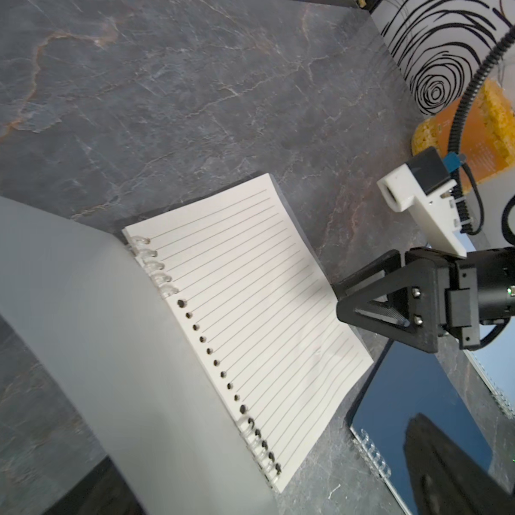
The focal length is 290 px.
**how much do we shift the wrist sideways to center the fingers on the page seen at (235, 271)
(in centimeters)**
4.4 cm left or so.

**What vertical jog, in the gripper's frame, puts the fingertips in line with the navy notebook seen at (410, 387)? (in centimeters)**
It's 17.4 cm down in the gripper's frame.

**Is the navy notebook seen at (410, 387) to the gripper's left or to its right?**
For the navy notebook seen at (410, 387), it's right.

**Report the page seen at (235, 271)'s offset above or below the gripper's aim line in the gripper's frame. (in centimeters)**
You'd move 2.9 cm down.

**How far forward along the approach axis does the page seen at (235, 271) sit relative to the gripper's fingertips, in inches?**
Roughly 5.9 in.

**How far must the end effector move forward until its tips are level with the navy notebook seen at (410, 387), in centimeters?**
It's 16.3 cm.

